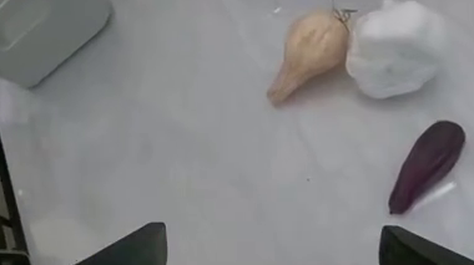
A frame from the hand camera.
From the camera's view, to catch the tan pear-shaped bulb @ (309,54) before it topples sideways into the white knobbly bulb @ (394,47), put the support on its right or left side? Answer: right
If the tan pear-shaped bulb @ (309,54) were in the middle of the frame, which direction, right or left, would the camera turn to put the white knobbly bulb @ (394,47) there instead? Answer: right
